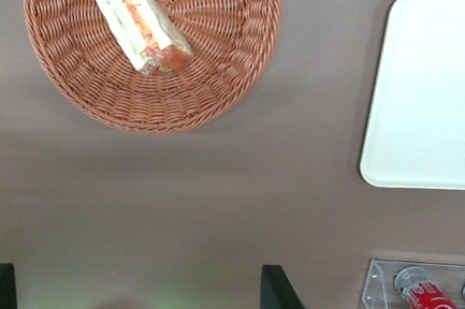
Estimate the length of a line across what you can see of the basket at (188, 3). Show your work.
Real size ≈ 29.4 cm
Opposite edges: (24, 3), (281, 3)
Size in the image = 281 - 24 = 257 px
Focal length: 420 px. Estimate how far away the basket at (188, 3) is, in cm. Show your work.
Distance = focal length · real size / size in the image = 420 · 29.4 / 257 = 48.0 cm
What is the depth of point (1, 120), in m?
0.589
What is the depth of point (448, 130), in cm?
56.0
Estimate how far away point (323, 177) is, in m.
0.595
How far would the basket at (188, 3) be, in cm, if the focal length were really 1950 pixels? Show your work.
Distance = focal length · real size / size in the image = 1950 · 29.4 / 257 = 223.1 cm
